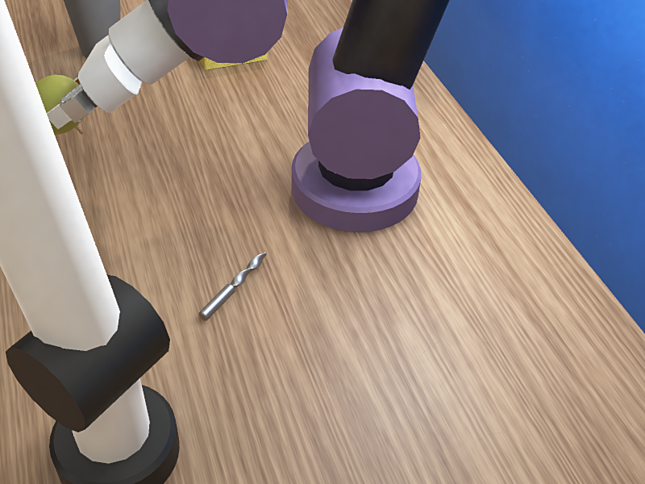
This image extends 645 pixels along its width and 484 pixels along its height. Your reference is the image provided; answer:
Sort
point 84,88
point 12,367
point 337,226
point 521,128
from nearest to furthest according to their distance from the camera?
point 12,367 → point 84,88 → point 337,226 → point 521,128

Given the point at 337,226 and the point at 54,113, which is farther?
the point at 337,226

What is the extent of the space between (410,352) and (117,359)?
0.295 m

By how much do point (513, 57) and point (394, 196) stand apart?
355mm

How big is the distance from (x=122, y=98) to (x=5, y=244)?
1.027ft

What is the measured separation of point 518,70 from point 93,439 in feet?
2.419

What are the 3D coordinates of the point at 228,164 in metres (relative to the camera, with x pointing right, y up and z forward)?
(-0.107, 0.088, 0.899)

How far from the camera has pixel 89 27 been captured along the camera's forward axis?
39.53 inches

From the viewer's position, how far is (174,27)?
718 mm

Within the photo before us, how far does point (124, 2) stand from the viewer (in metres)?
1.160

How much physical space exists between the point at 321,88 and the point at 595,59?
0.344 metres

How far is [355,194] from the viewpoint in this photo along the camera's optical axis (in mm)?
816

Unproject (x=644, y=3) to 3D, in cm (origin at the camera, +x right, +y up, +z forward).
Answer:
(32.5, 24.0, 79.6)

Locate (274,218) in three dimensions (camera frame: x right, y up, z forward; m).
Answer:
(-0.051, 0.025, 0.838)

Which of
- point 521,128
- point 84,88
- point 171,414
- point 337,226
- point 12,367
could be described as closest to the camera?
point 12,367

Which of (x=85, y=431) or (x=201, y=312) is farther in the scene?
(x=201, y=312)

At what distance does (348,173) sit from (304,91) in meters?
0.265

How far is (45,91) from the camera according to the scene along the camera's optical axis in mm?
763

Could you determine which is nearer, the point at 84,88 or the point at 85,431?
the point at 85,431

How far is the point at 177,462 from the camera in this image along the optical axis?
630 millimetres

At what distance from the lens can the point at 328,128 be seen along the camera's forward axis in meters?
0.743

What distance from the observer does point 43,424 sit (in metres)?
0.651

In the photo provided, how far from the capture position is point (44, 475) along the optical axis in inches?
24.34
